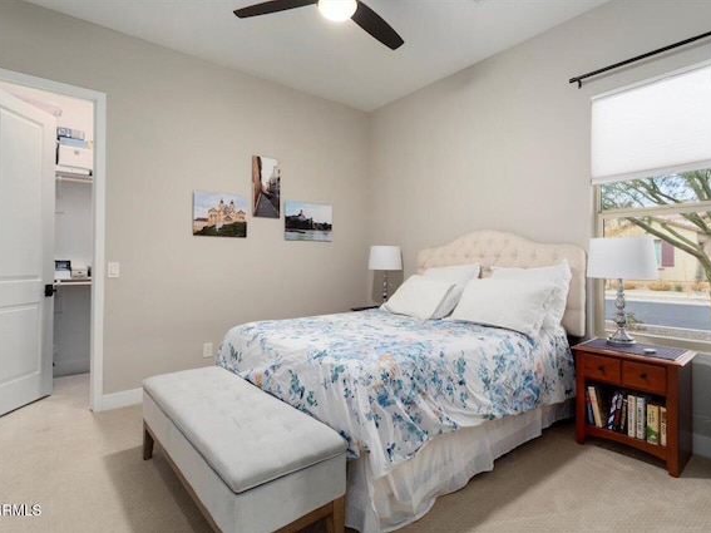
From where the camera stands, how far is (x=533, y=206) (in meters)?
3.22

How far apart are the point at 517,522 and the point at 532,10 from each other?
325 centimetres

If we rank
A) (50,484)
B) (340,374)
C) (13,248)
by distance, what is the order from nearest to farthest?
(340,374) < (50,484) < (13,248)

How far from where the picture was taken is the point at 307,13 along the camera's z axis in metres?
2.91

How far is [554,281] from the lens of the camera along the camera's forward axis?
2.81 meters

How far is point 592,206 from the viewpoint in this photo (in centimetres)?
288

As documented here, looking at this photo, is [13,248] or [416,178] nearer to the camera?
[13,248]

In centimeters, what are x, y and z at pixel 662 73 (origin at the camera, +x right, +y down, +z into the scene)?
(198, -125, 254)

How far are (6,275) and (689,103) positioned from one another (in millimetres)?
4865

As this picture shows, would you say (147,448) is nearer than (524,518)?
No

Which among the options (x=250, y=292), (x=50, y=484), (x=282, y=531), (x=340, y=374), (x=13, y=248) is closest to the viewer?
(x=282, y=531)

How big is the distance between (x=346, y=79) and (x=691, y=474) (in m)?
4.02

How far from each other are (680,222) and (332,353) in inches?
95.5

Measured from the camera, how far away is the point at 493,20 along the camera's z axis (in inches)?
117

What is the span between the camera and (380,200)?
15.5 feet

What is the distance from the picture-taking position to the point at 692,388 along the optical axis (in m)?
2.41

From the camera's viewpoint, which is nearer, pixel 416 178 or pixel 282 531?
pixel 282 531

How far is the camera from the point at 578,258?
113 inches

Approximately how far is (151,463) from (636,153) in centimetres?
366

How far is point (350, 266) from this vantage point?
4687 mm

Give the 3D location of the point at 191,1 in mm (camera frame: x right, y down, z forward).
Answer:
(-1163, -1870, 2768)

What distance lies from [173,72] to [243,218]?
1.39 metres

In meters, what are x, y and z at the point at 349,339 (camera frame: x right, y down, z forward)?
(-0.04, 0.42, 2.25)
